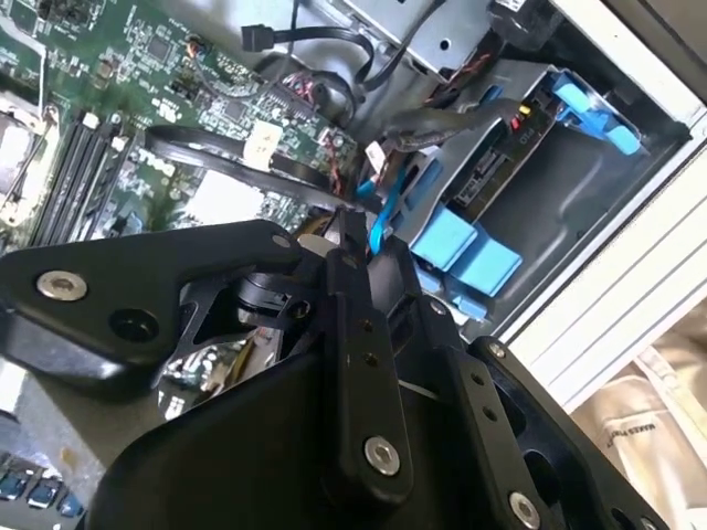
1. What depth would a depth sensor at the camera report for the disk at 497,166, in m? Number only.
0.201
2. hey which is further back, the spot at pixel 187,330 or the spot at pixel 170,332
spot at pixel 187,330
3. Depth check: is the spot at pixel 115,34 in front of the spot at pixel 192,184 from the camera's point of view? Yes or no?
yes
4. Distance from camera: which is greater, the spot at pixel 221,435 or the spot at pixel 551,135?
spot at pixel 551,135
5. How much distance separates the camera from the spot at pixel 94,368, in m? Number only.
0.062
